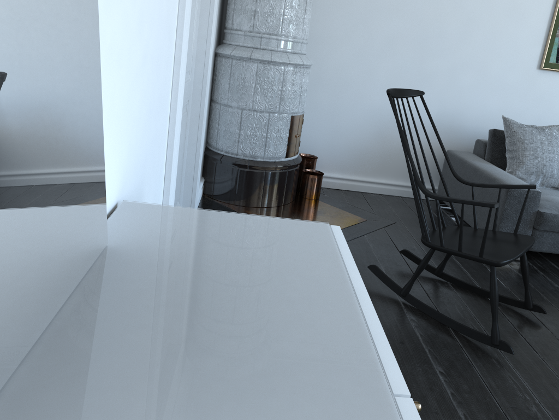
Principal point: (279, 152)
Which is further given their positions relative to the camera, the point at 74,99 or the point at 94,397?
the point at 94,397

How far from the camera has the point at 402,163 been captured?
4094 millimetres

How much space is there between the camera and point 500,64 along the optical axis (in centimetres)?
393

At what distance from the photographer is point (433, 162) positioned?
410 centimetres

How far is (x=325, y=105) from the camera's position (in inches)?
156

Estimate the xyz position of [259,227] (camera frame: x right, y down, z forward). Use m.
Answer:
(-0.43, 1.57, 10.06)

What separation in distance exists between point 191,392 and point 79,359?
2089 millimetres

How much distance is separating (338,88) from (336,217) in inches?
43.6

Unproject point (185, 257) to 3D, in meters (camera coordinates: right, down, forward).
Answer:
(-1.91, 2.15, 9.82)

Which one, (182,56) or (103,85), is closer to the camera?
(103,85)

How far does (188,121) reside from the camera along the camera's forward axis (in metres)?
2.80

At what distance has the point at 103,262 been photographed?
31.0 feet

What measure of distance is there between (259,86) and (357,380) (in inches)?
282

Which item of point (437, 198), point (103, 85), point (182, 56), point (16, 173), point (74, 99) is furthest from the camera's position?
point (437, 198)

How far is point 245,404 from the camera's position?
855 centimetres

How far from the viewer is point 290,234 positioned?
32.7 feet

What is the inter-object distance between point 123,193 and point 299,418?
8466mm

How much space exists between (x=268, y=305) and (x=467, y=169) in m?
6.81

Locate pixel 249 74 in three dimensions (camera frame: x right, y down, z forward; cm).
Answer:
(-20, -52, 321)

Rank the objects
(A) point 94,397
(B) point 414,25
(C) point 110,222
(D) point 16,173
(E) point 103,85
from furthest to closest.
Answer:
(C) point 110,222 > (A) point 94,397 > (B) point 414,25 > (E) point 103,85 > (D) point 16,173

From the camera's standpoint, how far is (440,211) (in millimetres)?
2545

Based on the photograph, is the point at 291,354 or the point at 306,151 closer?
the point at 306,151

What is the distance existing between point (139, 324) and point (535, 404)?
852cm
